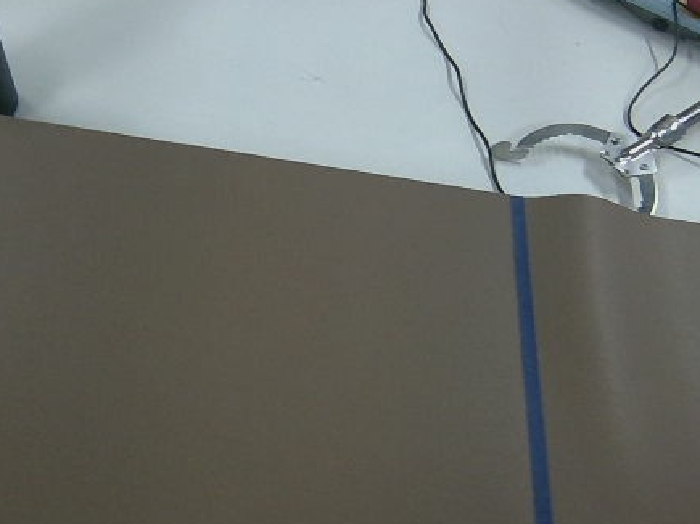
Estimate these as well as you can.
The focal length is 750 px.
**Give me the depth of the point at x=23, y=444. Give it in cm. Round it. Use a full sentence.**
The z-distance from the camera to the point at x=23, y=444 is 39 cm.

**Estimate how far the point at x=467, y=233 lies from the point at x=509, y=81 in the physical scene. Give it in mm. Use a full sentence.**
From the point at x=509, y=81 to the point at x=467, y=233 it is 312 mm.

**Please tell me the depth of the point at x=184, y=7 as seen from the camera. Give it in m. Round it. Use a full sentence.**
The point at x=184, y=7 has a depth from the camera of 0.75 m.

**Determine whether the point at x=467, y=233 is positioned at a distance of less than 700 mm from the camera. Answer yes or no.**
Yes.

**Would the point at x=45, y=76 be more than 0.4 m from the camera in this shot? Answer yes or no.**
Yes.

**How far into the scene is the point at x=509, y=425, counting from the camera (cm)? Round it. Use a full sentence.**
The point at x=509, y=425 has a depth from the camera of 44 cm.

